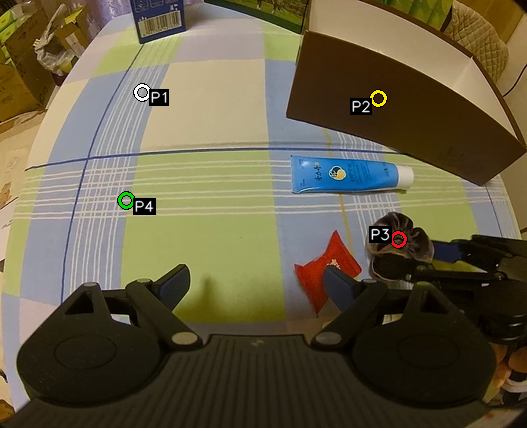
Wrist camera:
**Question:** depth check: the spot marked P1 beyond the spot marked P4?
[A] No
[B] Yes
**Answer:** [B] Yes

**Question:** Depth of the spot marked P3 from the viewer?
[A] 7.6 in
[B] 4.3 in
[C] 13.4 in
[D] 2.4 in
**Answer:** [A] 7.6 in

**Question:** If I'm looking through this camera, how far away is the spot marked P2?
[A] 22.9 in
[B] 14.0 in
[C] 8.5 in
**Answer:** [C] 8.5 in

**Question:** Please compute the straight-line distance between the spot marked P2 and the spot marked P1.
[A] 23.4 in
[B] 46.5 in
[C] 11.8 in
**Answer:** [C] 11.8 in

